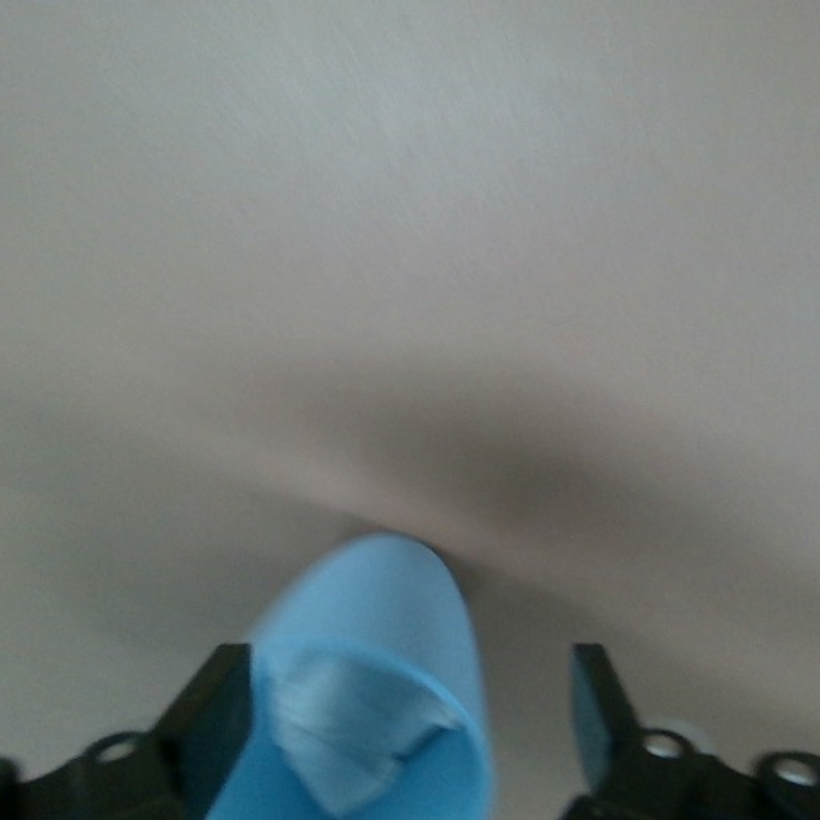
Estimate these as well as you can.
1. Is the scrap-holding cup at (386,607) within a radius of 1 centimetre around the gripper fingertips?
No
